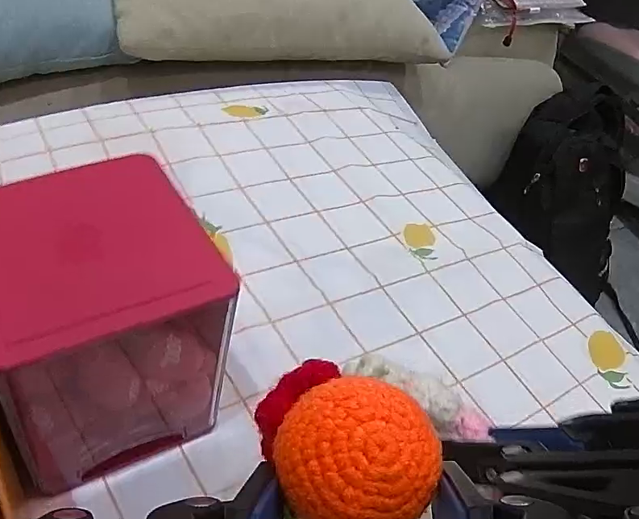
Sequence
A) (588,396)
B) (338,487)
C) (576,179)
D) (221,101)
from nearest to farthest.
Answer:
(338,487) → (588,396) → (221,101) → (576,179)

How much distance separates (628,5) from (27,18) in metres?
2.008

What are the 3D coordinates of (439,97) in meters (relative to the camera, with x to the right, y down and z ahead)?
(0.183, -0.255, 0.905)

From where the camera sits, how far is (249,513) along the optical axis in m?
0.106

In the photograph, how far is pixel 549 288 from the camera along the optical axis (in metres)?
0.517

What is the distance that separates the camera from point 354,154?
601mm

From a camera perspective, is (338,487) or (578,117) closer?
(338,487)

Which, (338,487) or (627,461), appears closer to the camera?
(338,487)

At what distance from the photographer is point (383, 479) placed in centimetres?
11.9

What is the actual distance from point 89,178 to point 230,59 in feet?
1.329

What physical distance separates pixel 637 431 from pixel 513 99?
2.911 ft

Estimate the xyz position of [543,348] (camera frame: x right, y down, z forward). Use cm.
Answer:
(18.0, 6.9, 45.7)

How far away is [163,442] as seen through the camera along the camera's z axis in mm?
321

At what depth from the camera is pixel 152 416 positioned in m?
0.299

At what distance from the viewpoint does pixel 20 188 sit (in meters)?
0.283

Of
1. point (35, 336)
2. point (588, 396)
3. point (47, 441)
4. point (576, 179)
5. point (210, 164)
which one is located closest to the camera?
point (35, 336)

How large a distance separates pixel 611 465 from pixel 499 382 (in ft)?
0.879

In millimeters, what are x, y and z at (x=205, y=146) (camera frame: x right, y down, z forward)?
(-107, -107, 551)

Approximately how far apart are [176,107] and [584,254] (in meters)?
0.779

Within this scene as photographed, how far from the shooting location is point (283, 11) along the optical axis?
654 mm

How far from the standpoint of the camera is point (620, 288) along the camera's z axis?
125.8cm

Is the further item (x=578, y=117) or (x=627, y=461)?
(x=578, y=117)

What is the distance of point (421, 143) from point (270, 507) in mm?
623
